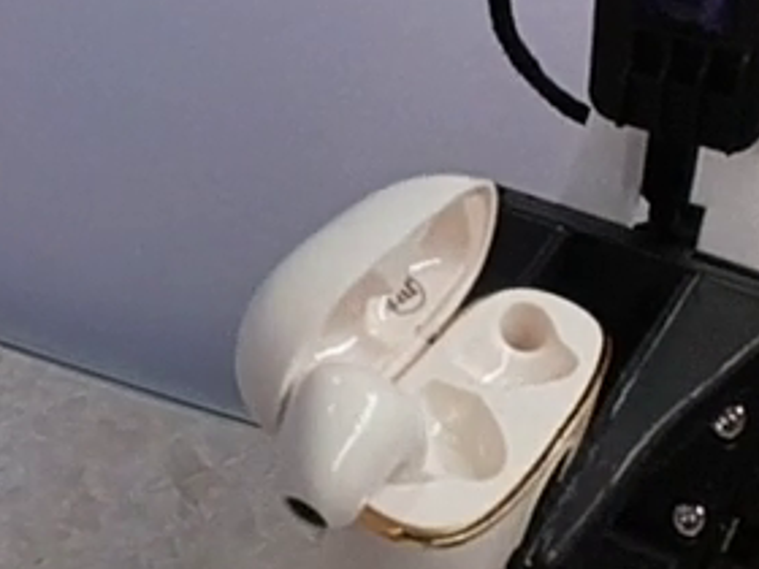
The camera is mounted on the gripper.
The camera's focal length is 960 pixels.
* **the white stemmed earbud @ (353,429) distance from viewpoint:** 100 mm
